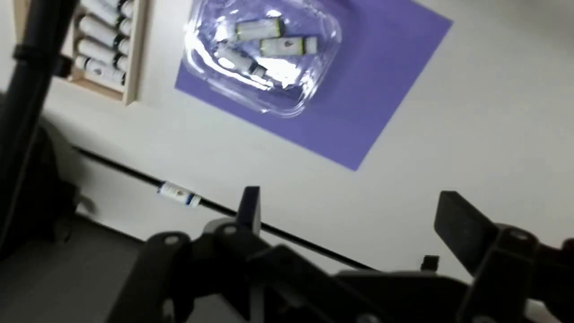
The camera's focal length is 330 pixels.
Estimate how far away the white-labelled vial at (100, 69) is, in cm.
47.9
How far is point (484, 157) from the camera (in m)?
0.52
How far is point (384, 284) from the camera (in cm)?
9.2
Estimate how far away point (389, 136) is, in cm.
52.2
